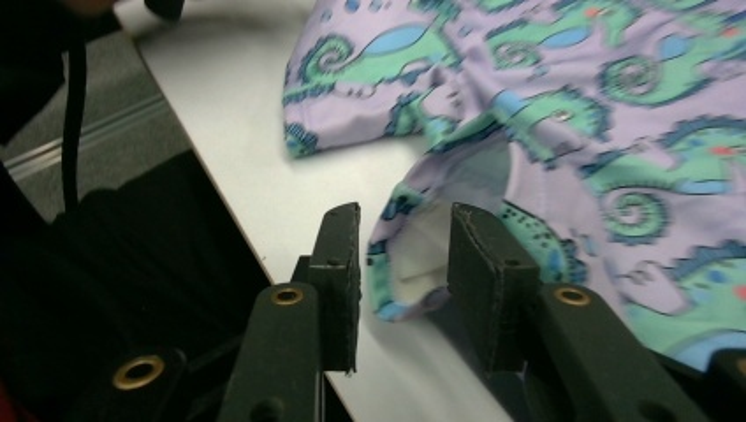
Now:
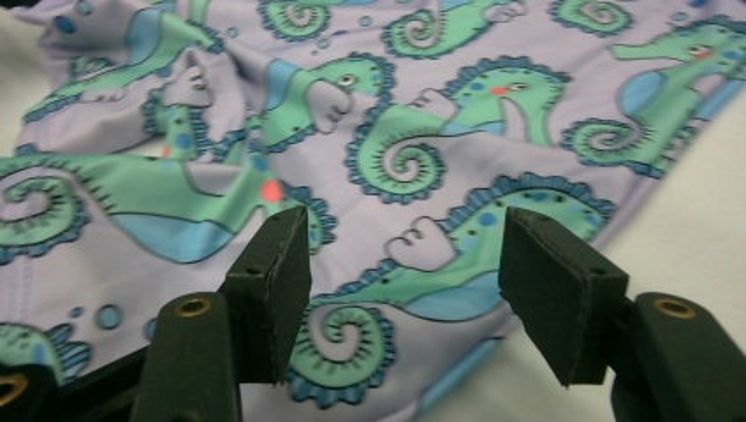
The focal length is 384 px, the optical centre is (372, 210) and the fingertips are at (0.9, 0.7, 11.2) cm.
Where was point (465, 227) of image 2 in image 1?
[694, 279]
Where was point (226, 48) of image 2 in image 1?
[464, 68]
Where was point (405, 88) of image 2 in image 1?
[621, 133]
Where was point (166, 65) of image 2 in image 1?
[409, 74]
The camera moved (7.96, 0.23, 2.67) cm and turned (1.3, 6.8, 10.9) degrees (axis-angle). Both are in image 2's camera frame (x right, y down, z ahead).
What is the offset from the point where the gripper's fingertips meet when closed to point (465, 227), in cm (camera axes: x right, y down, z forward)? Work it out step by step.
In image 1: (694, 279)
Lens distortion: small
Without the rotation = (694, 279) rotated by (-1.3, -6.8, -10.9) degrees = (631, 229)
Shift in x = 631 - 465 = 166 px
Pixels from centre = 631 - 372 = 259 px
Depth = (focal length × move right - pixels from centre × move ahead) / shift = (384 × 7.96 - 259 × 2.67) / 166 = (3056.64 - 691.53) / 166 = 2365.11 / 166 = 14.2 cm
Right of the camera = (x - centre x) × depth / focal length = (465 - 372) × 14.2 / 384 = 3.4 cm
Down from the camera = (y - centre y) × depth / focal length = (227 - 210) × 14.2 / 384 = 0.6 cm
From the fingertips = (right, down, depth) - fingertips = (3.4, 0.6, 14.2) - (0.9, 0.7, 11.2) = (2.5, -0.1, 3.0) cm
Between the fingers? no
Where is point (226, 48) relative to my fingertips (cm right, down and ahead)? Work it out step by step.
In image 1: (464, 68)
Lens distortion: small
Without the rotation = (464, 68) rotated by (-1.3, -6.8, -10.9) degrees = (390, 70)
Shift in x = 390 - 226 = 164 px
Pixels from centre = 390 - 372 = 18 px
Depth = (focal length × move right - pixels from centre × move ahead) / shift = (384 × 7.96 - 18 × 2.67) / 164 = (3056.64 - 48.06) / 164 = 3008.58 / 164 = 18.3 cm
Right of the camera ≈ -7.1 cm
Down from the camera ≈ -7.9 cm
From the fingertips = (right, down, depth) - fingertips = (-7.1, -7.9, 18.3) - (0.9, 0.7, 11.2) = (-8.0, -8.6, 7.1) cm
Between the fingers? no
